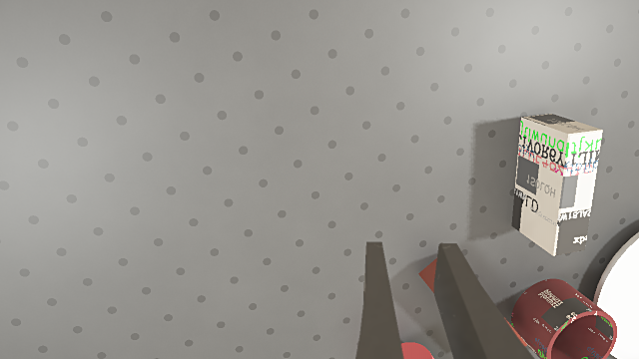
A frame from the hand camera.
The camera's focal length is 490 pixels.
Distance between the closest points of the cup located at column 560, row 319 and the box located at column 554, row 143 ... 50 mm
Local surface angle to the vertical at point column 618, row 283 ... 90 deg
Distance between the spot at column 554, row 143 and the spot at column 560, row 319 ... 124 mm
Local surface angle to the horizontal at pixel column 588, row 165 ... 0 deg
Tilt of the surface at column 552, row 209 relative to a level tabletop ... 90 deg
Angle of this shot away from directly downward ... 23 deg
